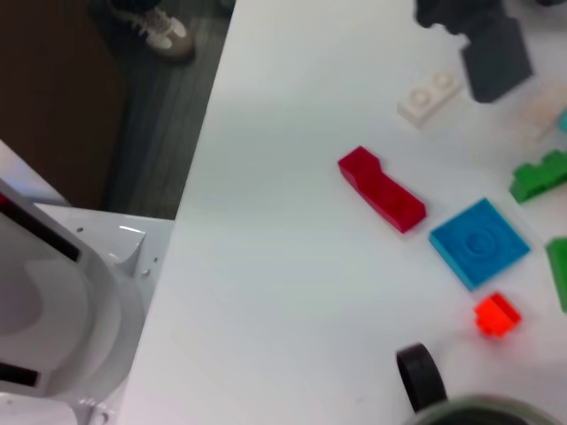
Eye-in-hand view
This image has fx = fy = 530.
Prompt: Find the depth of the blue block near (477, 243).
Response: The depth is 24.4 cm.

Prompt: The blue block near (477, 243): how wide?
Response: About 3.3 cm across.

